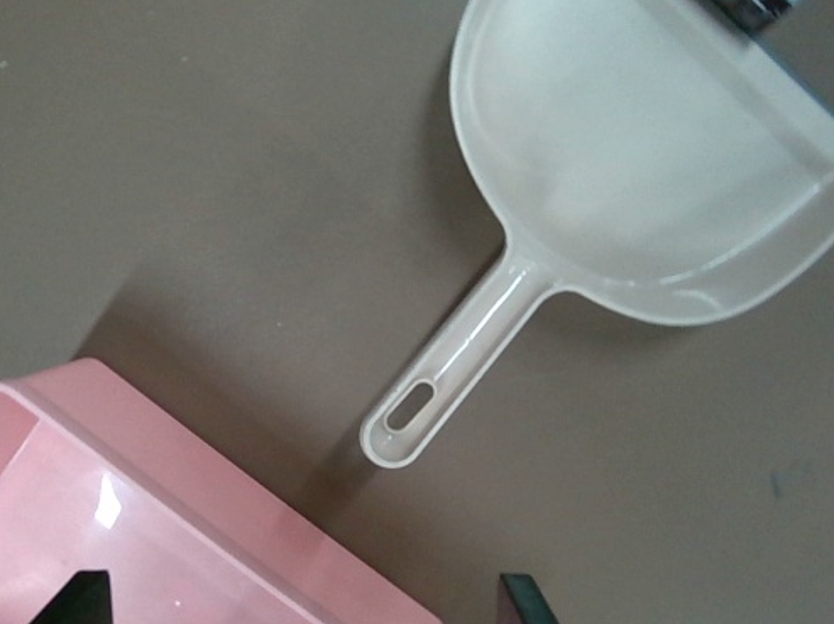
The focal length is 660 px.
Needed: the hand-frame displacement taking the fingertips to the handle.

right: 6.8 cm, up: 5.5 cm, forward: 16.7 cm

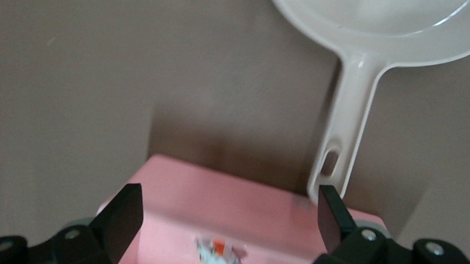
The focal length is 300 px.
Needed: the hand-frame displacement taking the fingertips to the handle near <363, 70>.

right: 10.8 cm, up: 7.0 cm, forward: 9.8 cm

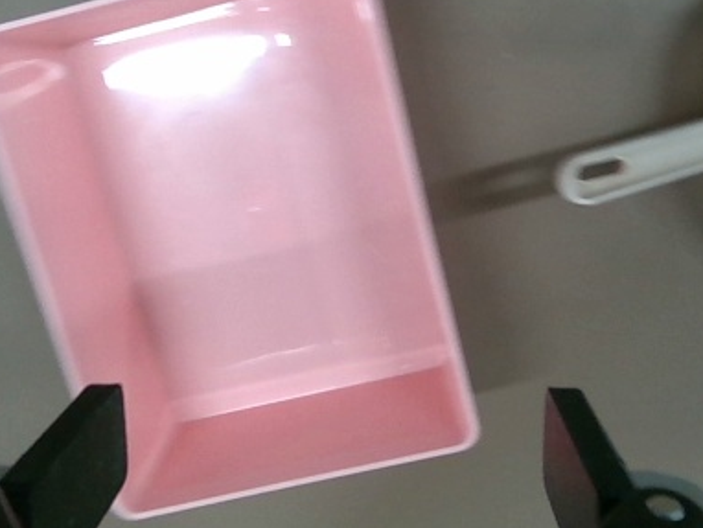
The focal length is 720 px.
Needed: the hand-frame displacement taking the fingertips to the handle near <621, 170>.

right: 16.1 cm, up: 3.1 cm, forward: 28.5 cm

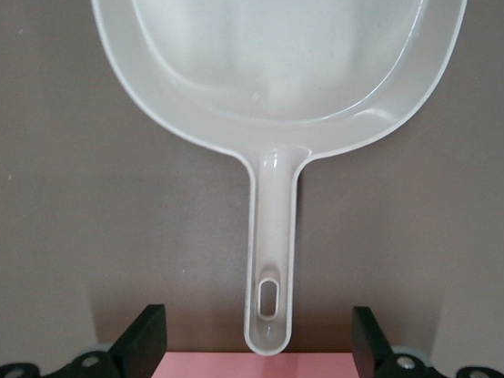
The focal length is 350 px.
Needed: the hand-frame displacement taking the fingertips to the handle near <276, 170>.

right: 0.8 cm, up: 7.3 cm, forward: 6.8 cm

